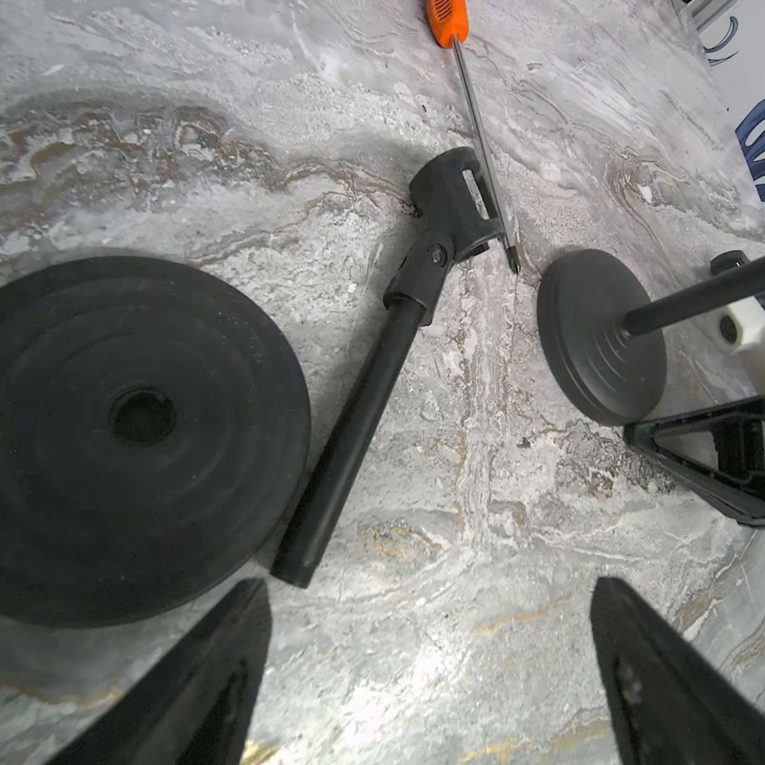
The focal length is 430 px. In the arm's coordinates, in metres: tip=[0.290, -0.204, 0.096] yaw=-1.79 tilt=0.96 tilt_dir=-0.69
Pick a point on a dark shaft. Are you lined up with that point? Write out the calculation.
Dark shaft: pixel (339, 463)
Spot straight below the gripper: (314, 572)
Error right in the picture ~ 0.001 m
Error up in the picture ~ 0.037 m
Picture right, in the arm's axes = (cos(yaw), sin(yaw)) = (cos(-1.79), sin(-1.79)) = (-0.217, -0.976)
Picture up, in the arm's axes = (-sin(yaw), cos(yaw)) = (0.976, -0.217)
Move = error right * picture right + error up * picture up = 0.001 * (-0.217, -0.976) + 0.037 * (0.976, -0.217) = (0.036, -0.009) m
New position = tip + move = (0.290, -0.204) + (0.036, -0.009) = (0.326, -0.213) m
Length of the move = sqrt(0.036**2 + (-0.009)**2) = 0.037 m
Lined up (within 0.02 m)? 0.037 >= 0.02, so no
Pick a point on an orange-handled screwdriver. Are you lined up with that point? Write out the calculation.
Orange-handled screwdriver: pixel (450, 33)
Spot straight below the gripper: (314, 572)
Error right in the picture ~ 0.054 m
Error up in the picture ~ 0.291 m
Picture right, in the arm's axes = (cos(yaw), sin(yaw)) = (cos(-1.79), sin(-1.79)) = (-0.217, -0.976)
Picture up, in the arm's axes = (-sin(yaw), cos(yaw)) = (0.976, -0.217)
Move = error right * picture right + error up * picture up = 0.054 * (-0.217, -0.976) + 0.291 * (0.976, -0.217) = (0.272, -0.116) m
New position = tip + move = (0.290, -0.204) + (0.272, -0.116) = (0.562, -0.320) m
Length of the move = sqrt(0.272**2 + (-0.116)**2) = 0.296 m
Lined up (within 0.02 m)? 0.296 >= 0.02, so no
